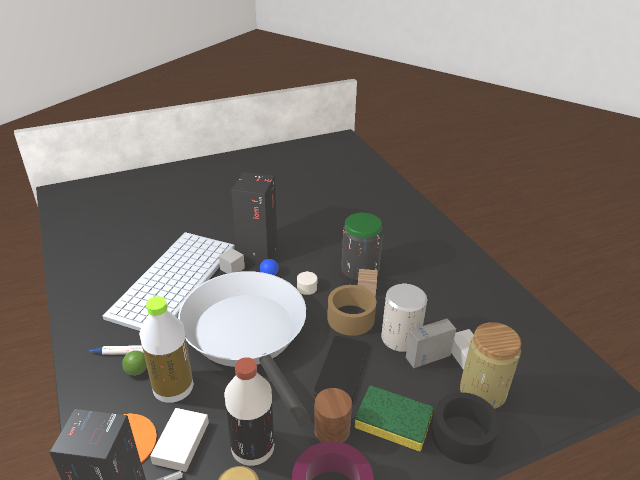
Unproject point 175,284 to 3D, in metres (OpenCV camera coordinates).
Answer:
(-0.299, 0.092, 1.201)

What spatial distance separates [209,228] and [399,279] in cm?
47.2

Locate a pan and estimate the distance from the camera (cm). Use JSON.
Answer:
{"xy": [247, 324], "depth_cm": 112.6}

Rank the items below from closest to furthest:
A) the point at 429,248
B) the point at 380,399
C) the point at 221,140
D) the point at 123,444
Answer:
the point at 123,444 → the point at 380,399 → the point at 429,248 → the point at 221,140

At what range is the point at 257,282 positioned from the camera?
1.191 meters

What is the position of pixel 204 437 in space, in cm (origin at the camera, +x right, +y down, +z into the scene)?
(-18.4, 31.5, 92.6)

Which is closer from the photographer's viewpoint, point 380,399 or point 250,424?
point 250,424

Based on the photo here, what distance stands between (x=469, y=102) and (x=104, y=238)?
2792 millimetres

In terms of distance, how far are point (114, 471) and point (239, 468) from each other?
0.153 meters

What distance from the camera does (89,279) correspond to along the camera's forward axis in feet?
4.043

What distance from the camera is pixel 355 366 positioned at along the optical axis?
1040 millimetres

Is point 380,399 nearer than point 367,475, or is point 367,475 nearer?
point 367,475

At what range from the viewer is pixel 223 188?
1.538 m

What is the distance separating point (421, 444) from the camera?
0.900 meters

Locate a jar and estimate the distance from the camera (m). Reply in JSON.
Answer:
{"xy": [361, 244], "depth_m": 1.179}

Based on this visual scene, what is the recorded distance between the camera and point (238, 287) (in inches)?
46.88

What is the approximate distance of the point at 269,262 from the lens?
122.6 centimetres

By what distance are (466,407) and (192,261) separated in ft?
2.113

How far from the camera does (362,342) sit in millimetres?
1087
